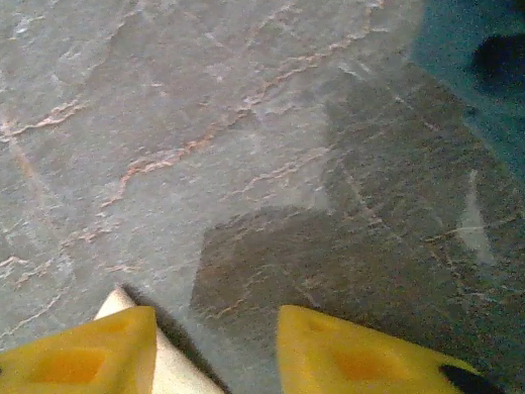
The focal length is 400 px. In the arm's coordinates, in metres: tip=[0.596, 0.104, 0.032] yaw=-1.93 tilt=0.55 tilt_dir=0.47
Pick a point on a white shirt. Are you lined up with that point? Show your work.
White shirt: pixel (174, 389)
Going straight down, the gripper lands at: (228, 312)
Error right in the picture ≈ -0.016 m
Error up in the picture ≈ -0.024 m
Picture right, in the arm's axes = (cos(yaw), sin(yaw)) = (cos(-1.93), sin(-1.93)) = (-0.352, -0.936)
Picture up, in the arm's axes = (-sin(yaw), cos(yaw)) = (0.936, -0.352)
Move = error right * picture right + error up * picture up = -0.016 * (-0.352, -0.936) + (-0.024) * (0.936, -0.352) = (-0.017, 0.023) m
Goal = tip + move = (0.596, 0.104) + (-0.017, 0.023) = (0.579, 0.127) m
Distance to move = sqrt((-0.017)^2 + 0.023^2) = 0.029 m
Lined up (within 0.02 m)? 0.029 >= 0.02, so no
